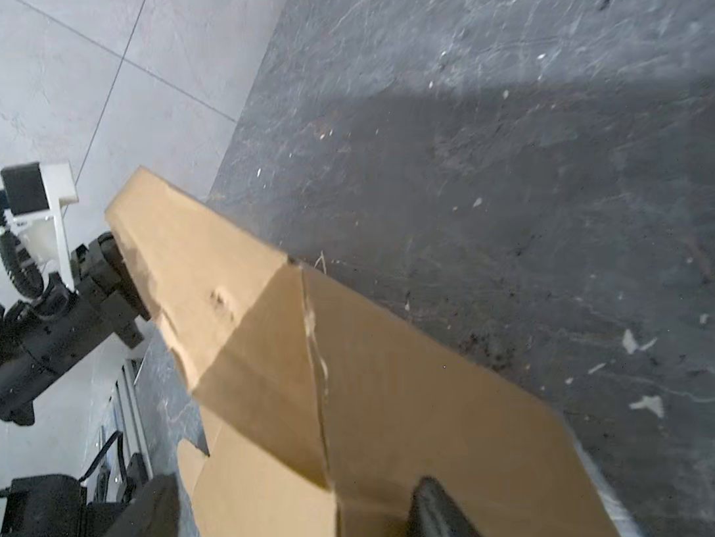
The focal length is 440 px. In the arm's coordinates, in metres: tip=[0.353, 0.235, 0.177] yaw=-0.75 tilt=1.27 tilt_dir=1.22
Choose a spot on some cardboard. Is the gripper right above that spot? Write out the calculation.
Cardboard: pixel (275, 345)
Spot straight below the gripper: (605, 531)
Error right in the picture ≈ -0.003 m
Error up in the picture ≈ 0.033 m
Picture right, in the arm's axes = (cos(yaw), sin(yaw)) = (cos(-0.75), sin(-0.75)) = (0.732, -0.682)
Picture up, in the arm's axes = (-sin(yaw), cos(yaw)) = (0.682, 0.732)
Move = error right · picture right + error up · picture up = -0.003 · (0.732, -0.682) + 0.033 · (0.682, 0.732) = (0.020, 0.026) m
Goal = tip + move = (0.353, 0.235) + (0.020, 0.026) = (0.373, 0.261) m
Distance to move = √(0.020² + 0.026²) = 0.033 m
Lined up (within 0.02 m)? 0.033 ≥ 0.02, so no
